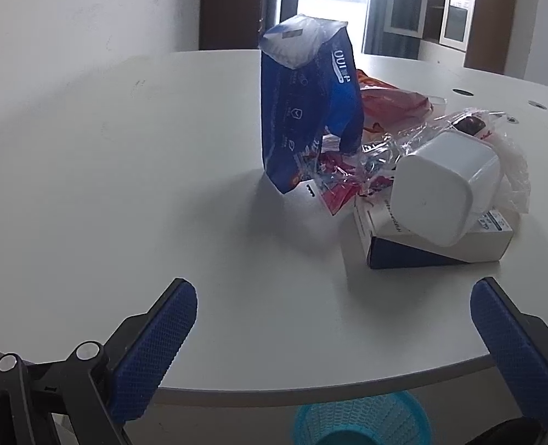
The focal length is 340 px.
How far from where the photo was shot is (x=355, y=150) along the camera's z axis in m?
0.258

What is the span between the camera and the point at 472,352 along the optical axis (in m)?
0.175

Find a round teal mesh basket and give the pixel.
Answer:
[361,443]

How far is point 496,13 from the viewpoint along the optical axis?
1793 millimetres

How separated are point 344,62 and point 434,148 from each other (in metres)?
0.091

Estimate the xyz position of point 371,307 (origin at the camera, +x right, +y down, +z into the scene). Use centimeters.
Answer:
(6.3, 5.8, 21.4)

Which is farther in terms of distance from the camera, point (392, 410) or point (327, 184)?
point (392, 410)

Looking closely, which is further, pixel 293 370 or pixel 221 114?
pixel 221 114

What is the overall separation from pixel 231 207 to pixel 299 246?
0.267ft

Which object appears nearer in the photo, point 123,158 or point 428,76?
point 123,158

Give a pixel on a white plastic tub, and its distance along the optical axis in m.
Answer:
(445, 194), 0.190 m

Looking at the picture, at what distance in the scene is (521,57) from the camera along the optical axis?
5.957 ft

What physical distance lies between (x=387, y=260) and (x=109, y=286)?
0.206 metres

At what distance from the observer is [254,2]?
2062 millimetres

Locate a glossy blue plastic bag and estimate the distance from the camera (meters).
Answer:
[309,100], 0.264 meters

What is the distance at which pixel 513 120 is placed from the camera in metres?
0.575

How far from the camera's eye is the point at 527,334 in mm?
70

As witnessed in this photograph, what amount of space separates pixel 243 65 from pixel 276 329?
2.760ft

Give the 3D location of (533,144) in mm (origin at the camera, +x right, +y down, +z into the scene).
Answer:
(460, -132, 463)

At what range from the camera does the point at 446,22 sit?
223.8 centimetres

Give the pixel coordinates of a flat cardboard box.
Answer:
(431, 250)
